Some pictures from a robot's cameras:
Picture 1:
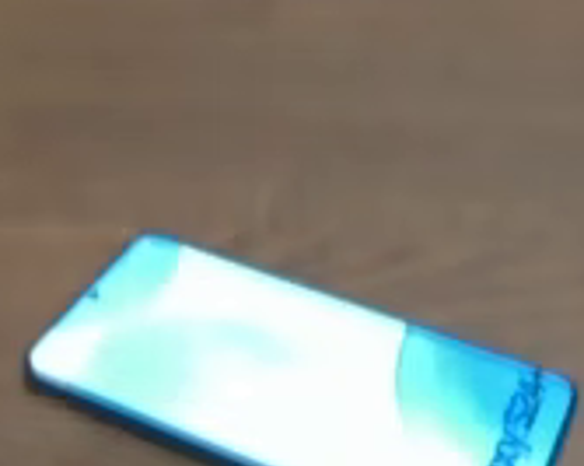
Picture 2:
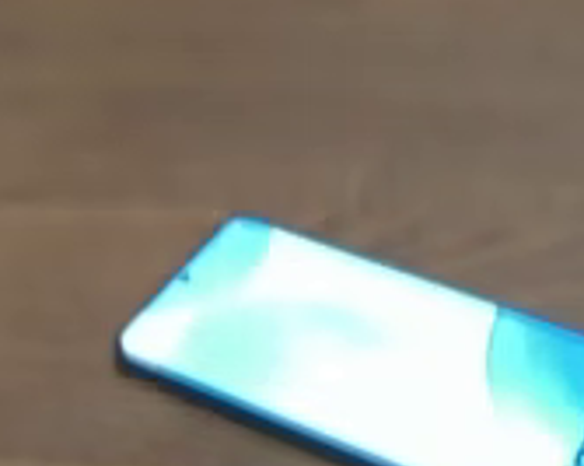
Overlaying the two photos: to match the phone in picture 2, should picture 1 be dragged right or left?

right

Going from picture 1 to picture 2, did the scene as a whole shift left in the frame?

no

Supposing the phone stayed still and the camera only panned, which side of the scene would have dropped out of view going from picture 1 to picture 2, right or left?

right

